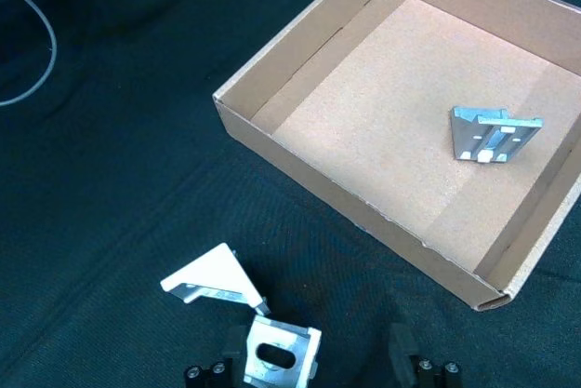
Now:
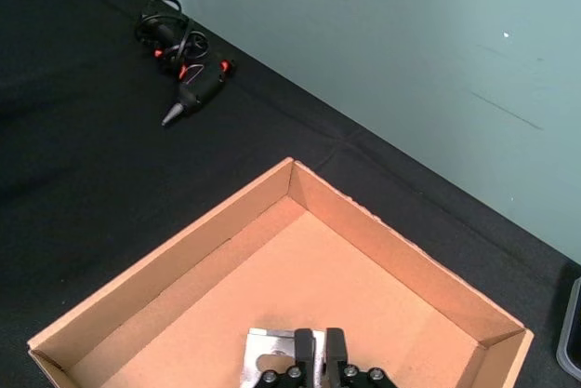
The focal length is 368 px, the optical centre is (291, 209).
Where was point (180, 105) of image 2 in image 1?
out of view
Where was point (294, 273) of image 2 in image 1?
[408, 47]
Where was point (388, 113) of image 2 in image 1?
out of view
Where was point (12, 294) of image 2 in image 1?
[175, 90]
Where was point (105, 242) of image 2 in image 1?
[234, 45]
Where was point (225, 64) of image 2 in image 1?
out of view
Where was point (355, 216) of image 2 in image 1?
out of view
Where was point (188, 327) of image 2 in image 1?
[323, 96]
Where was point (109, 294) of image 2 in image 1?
[263, 58]
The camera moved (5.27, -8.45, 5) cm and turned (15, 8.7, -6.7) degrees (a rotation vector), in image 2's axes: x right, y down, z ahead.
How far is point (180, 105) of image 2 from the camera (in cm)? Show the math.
Match in image 1: out of view, so can't triangulate
Depth by eye ≈ 34.7 cm
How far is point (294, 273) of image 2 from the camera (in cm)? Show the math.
Match in image 1: (408, 47)
Lens distortion: small
Corrected for the turn = (408, 47) rotated by (-15, -8.7, 6.7) degrees = (354, 166)
Parallax in y = 166 - 273 = -107 px
Pixels from centre = 166 - 209 = -43 px
Depth = (focal length × move down - pixels from centre × move ahead) / parallax = (368 × (-8.45) - (-43) × 5) / (-107) = (-3109.6 - (-215)) / (-107) = -2894.6 / (-107) = 27.1 cm
